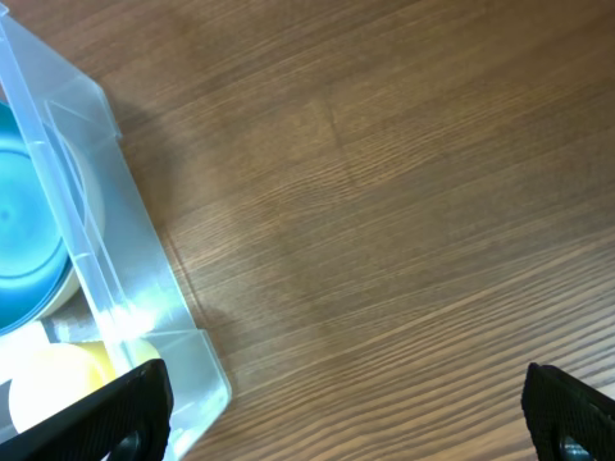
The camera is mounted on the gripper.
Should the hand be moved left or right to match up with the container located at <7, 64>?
left
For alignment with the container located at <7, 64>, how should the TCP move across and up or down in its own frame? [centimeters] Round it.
23 cm left, 6 cm up
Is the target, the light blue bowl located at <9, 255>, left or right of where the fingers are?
left
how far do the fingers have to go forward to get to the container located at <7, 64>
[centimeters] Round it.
about 22 cm
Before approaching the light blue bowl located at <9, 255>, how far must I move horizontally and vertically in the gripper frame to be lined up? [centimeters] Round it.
32 cm left, 11 cm down
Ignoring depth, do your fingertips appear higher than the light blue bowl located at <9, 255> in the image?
no
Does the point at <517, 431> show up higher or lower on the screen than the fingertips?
lower
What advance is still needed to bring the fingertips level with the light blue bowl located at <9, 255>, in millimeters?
about 257 mm
